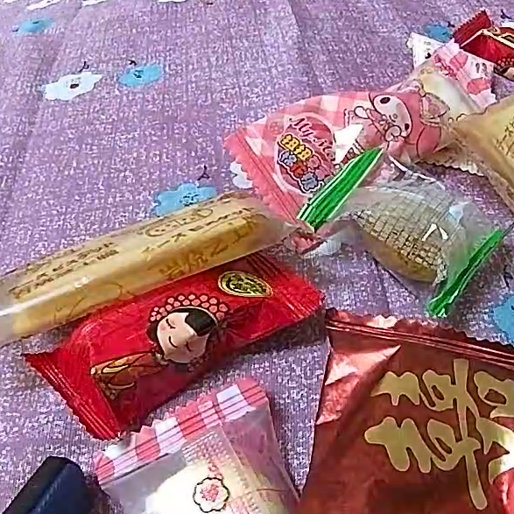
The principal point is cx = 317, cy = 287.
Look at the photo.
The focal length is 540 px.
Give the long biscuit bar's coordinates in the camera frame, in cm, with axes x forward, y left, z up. [12.4, 4.4, 1.0]
